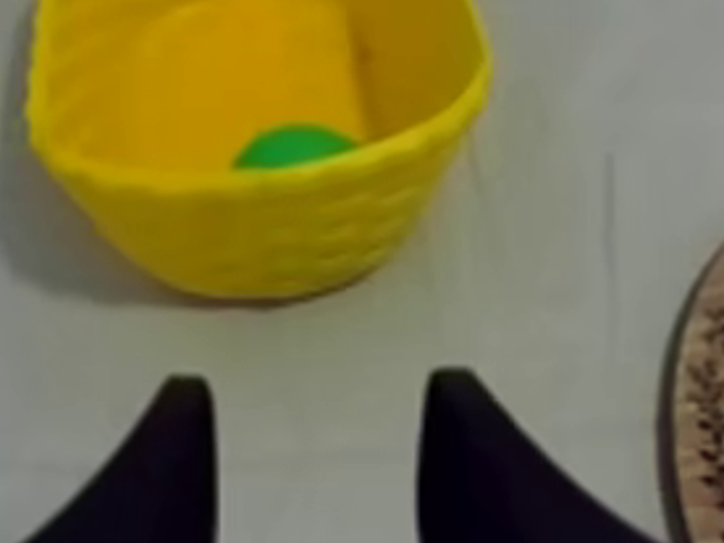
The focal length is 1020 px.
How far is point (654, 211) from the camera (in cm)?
50.7
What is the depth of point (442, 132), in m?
0.39
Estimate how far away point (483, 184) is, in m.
0.52
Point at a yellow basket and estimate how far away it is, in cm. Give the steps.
Pixel: (263, 232)
Edges: (30, 64), (491, 64)
Apparent size = 491 - 30 = 461 px
True size ~ 19.8 cm
Depth = focal length * true size / apparent size = 1020 * 19.8 / 461 = 43.8 cm
